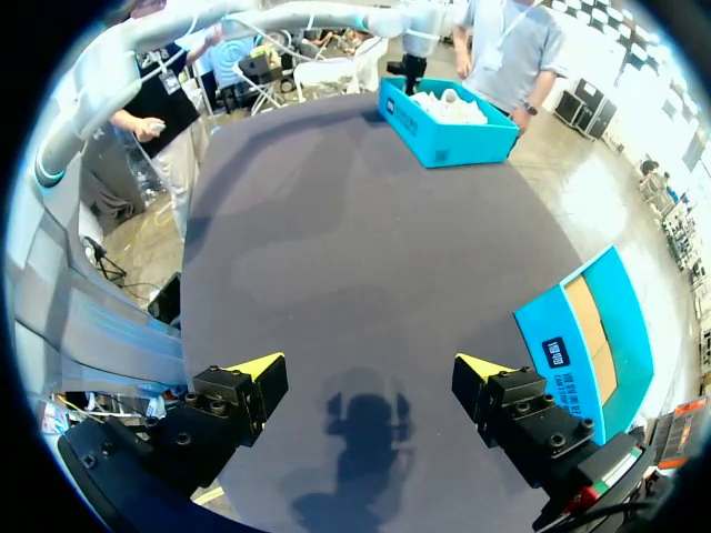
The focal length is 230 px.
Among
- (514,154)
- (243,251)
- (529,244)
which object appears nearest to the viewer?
(243,251)

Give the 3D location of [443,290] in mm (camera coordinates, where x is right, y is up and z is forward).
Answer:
(133, -31, 412)

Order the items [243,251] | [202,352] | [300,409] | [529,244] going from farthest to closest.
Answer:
1. [529,244]
2. [243,251]
3. [202,352]
4. [300,409]

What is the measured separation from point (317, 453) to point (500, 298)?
43.2 cm

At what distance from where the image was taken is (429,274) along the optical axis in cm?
42.5

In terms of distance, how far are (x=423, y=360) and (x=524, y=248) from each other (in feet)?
1.170

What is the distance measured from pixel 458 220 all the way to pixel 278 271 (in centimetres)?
39.1

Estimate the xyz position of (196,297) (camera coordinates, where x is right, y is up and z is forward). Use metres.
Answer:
(-0.364, -0.050, 0.384)

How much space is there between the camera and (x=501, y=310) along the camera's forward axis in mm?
397

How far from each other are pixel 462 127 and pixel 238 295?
61.5cm

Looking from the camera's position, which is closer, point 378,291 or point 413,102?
point 378,291

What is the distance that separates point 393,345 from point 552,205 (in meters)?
2.197

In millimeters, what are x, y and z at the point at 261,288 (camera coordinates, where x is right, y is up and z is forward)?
(-204, -28, 401)

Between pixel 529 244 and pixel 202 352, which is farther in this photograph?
pixel 529 244

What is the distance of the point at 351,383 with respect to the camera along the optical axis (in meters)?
0.338

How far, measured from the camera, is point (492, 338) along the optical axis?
374 mm

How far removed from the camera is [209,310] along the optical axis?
37.5cm

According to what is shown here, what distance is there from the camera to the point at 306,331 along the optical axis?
1.218ft

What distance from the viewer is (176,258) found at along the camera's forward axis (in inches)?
50.57

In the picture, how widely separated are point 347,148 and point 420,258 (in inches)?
15.25

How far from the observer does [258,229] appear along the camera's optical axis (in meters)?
0.457

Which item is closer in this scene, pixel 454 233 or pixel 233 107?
pixel 454 233

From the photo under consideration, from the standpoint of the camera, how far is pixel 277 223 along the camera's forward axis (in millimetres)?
464
